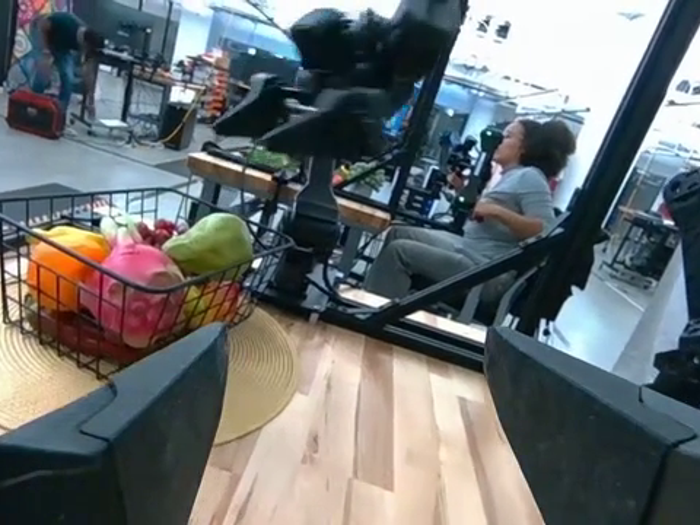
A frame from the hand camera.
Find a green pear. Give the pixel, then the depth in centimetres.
(212, 239), 49.2 centimeters

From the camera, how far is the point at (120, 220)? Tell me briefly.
I'd say 48.1 centimeters.

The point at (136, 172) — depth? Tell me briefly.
The camera is 421.7 centimeters from the point at (136, 172).

